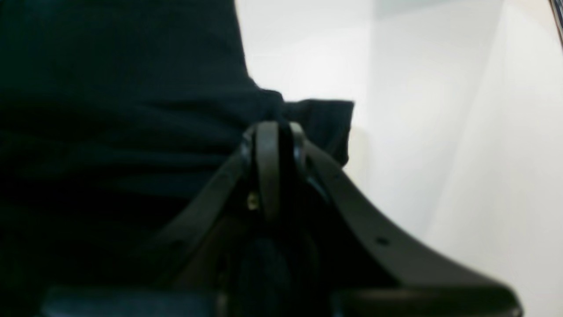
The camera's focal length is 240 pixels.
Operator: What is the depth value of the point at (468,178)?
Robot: From where the picture was taken, the point at (468,178) is about 20.8 cm away.
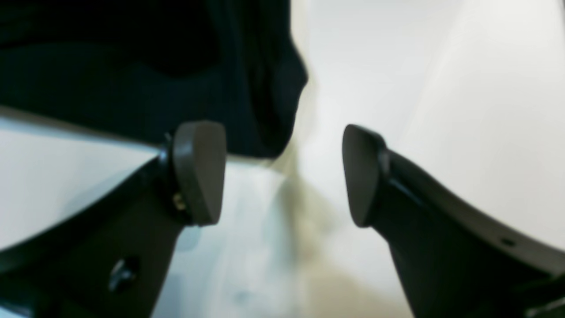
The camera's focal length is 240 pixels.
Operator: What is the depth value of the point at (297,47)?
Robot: From where the picture was taken, the point at (297,47) is about 16.6 cm away.
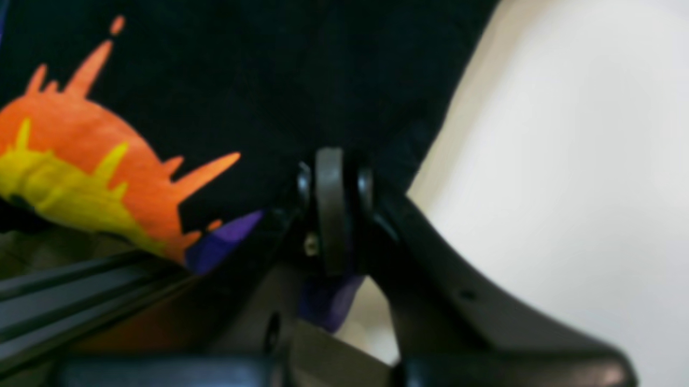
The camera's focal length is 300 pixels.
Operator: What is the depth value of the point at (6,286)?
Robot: From where the picture was taken, the point at (6,286) is about 19.9 cm away.
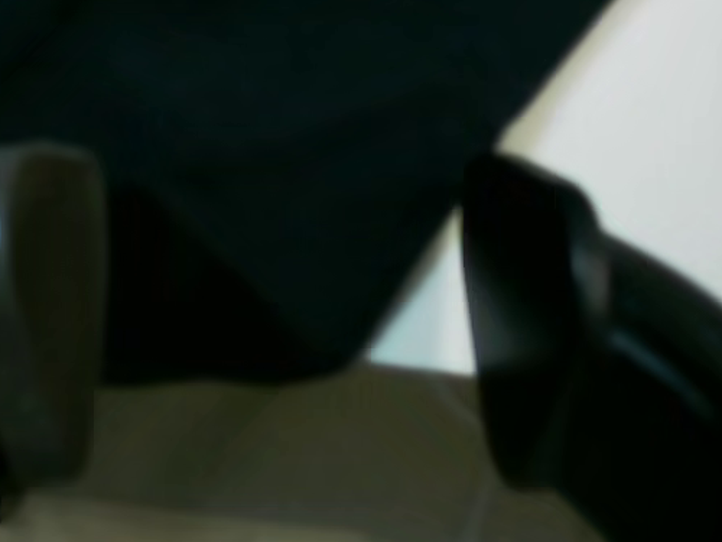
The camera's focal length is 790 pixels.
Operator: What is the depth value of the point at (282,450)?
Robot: From where the picture was taken, the point at (282,450) is about 93.0 cm away.
